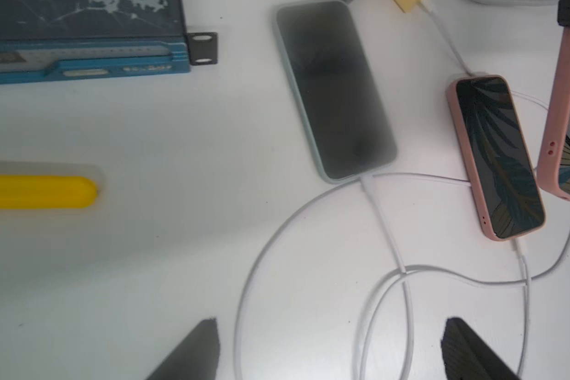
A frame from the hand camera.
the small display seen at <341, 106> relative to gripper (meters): 0.010 to the right, 0.005 up, 0.186 forward
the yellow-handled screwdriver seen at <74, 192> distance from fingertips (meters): 0.178
